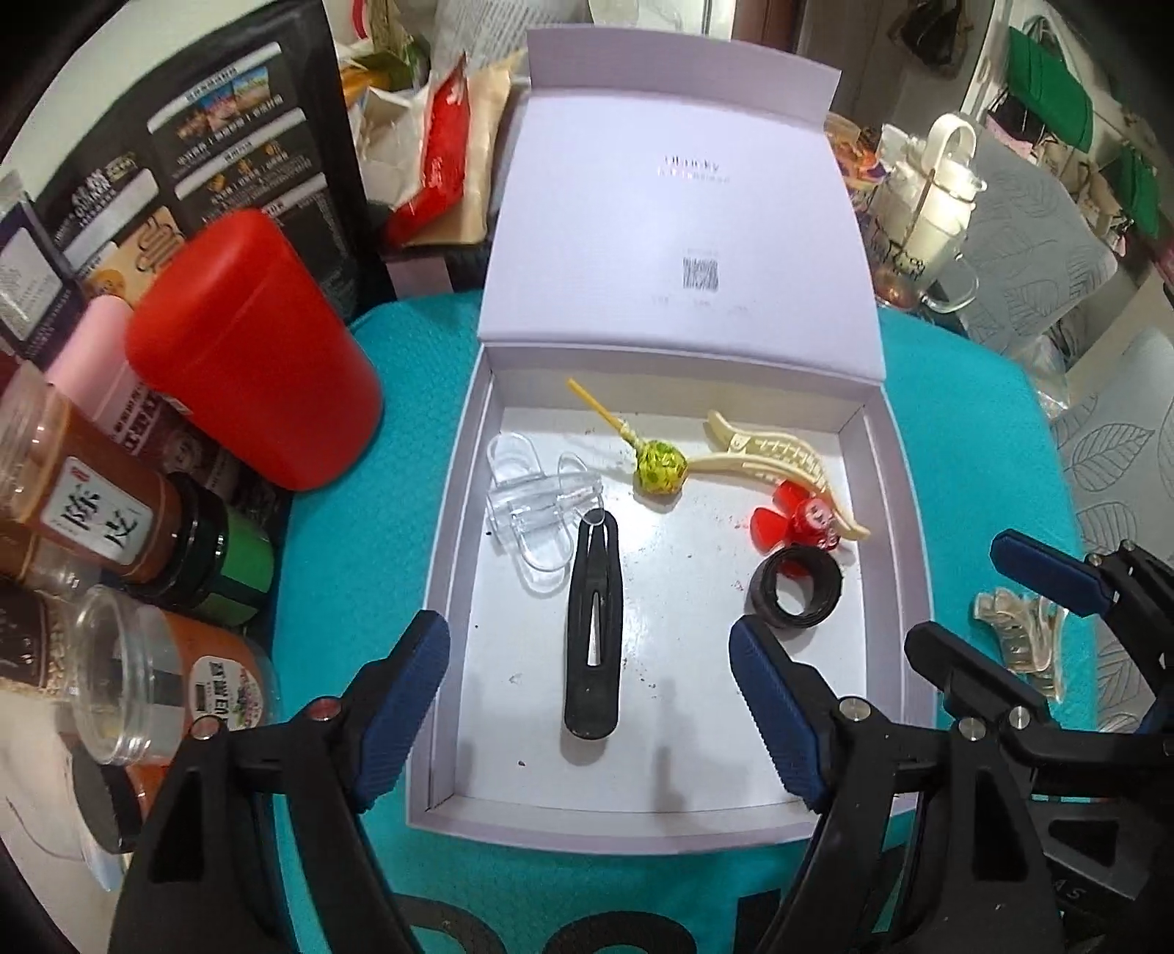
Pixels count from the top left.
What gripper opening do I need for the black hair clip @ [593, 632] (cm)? About 2.4 cm, judging by the image.
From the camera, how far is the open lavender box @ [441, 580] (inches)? Estimated at 7.0 in.
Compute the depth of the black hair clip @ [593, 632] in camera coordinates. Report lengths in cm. It's 19.1 cm away.
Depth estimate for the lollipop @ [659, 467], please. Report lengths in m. About 0.219 m.
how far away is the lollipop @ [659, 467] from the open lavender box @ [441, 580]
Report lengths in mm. Somewhere around 116 mm.
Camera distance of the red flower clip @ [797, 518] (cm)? Around 21.0 cm.
